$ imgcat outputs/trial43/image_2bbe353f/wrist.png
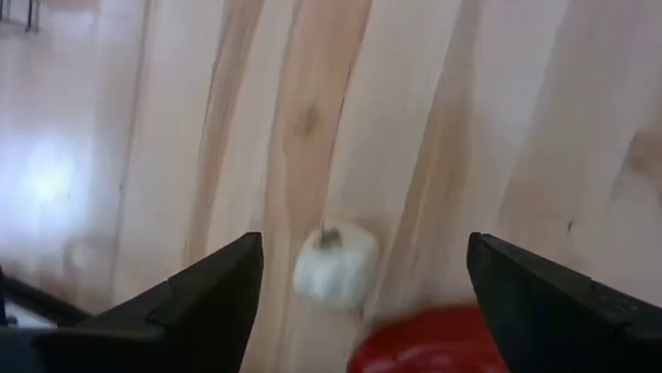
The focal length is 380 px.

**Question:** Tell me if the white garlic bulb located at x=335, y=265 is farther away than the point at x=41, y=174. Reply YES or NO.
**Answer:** NO

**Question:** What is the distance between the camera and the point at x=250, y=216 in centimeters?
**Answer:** 23.4 cm

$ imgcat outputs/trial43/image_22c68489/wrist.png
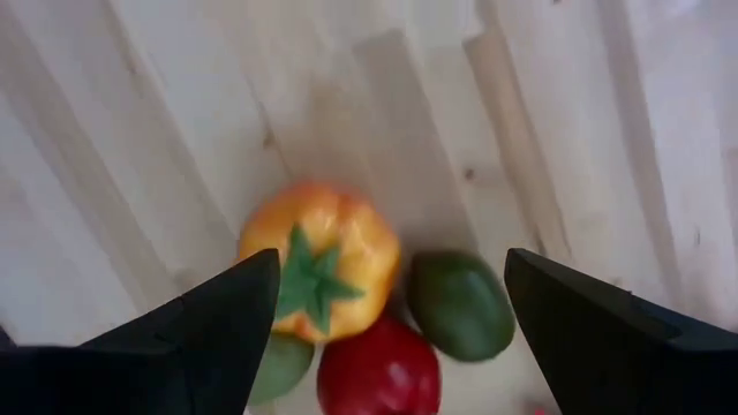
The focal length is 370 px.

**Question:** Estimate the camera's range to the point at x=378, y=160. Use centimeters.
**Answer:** 22.1 cm

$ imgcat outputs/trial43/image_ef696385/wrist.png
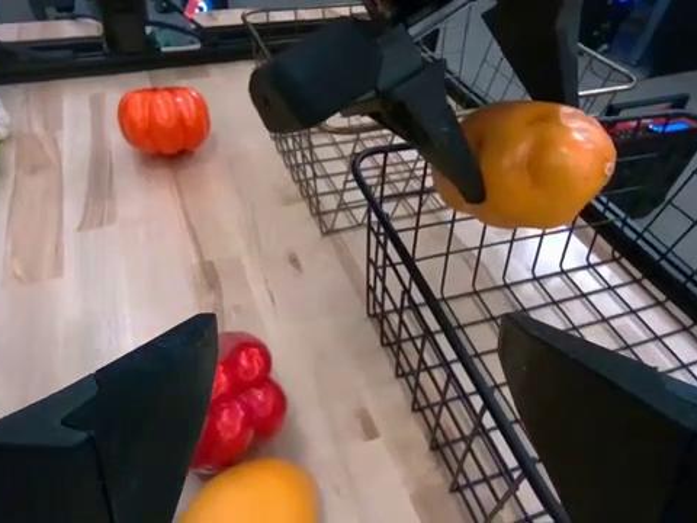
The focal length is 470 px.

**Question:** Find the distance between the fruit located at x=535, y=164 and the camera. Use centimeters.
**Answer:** 20.7 cm

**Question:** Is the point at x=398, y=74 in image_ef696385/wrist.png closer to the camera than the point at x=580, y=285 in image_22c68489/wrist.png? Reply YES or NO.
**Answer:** NO

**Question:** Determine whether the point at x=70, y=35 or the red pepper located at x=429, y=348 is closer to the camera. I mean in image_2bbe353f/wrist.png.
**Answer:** the red pepper located at x=429, y=348

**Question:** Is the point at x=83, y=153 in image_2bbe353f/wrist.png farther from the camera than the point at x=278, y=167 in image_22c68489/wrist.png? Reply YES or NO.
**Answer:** YES

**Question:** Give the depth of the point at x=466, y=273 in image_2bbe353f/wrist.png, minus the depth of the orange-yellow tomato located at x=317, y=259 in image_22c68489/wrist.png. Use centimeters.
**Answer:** 3.2 cm

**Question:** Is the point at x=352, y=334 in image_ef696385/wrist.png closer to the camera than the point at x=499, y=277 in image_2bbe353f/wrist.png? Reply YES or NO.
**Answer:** NO

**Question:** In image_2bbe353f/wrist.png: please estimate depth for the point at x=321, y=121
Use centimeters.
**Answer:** 21.1 cm

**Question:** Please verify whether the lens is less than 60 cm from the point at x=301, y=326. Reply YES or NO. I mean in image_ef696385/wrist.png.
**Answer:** YES

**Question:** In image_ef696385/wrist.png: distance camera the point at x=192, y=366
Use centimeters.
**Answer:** 8.8 cm

